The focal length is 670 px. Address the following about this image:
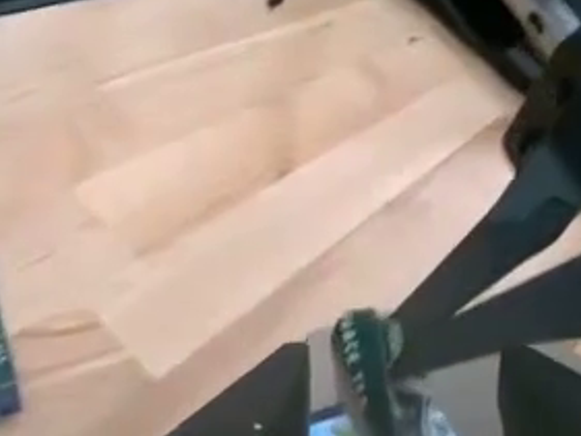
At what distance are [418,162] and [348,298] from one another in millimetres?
134

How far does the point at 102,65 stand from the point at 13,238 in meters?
0.123

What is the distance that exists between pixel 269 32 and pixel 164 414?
27.7 cm

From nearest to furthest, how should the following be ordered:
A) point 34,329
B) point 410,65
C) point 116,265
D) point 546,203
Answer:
point 546,203
point 34,329
point 116,265
point 410,65

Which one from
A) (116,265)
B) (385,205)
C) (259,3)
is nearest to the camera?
(116,265)

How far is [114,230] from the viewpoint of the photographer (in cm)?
29.8

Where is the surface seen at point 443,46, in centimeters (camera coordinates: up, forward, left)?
(13.9, 54.3, -12.5)

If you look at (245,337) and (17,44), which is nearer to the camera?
(245,337)

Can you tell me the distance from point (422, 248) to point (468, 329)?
246 millimetres

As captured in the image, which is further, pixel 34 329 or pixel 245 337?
pixel 245 337

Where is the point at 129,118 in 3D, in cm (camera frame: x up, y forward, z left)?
(4.9, 34.5, 7.9)

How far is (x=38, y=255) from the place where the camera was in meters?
0.276

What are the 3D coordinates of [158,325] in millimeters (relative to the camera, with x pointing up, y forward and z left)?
(-44, 277, 53)

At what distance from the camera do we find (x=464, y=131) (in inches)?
18.62

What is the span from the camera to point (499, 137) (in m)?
0.489

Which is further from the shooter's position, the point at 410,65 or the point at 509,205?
the point at 410,65

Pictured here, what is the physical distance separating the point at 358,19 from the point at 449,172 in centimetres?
15.0

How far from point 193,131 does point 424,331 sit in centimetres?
24.8

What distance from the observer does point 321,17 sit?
0.488 meters

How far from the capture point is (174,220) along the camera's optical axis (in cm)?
31.6

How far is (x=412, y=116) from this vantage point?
457 mm

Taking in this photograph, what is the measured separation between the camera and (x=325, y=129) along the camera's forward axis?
407mm

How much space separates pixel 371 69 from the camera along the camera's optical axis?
0.471m
